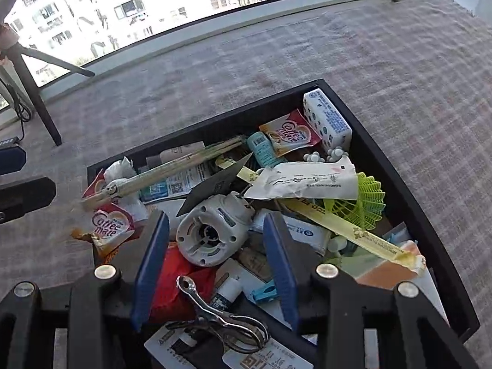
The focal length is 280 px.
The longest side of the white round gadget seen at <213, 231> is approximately 72 mm.
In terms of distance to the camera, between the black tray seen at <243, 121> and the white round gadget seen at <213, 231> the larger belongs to the black tray.
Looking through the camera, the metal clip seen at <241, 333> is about 166 mm away.
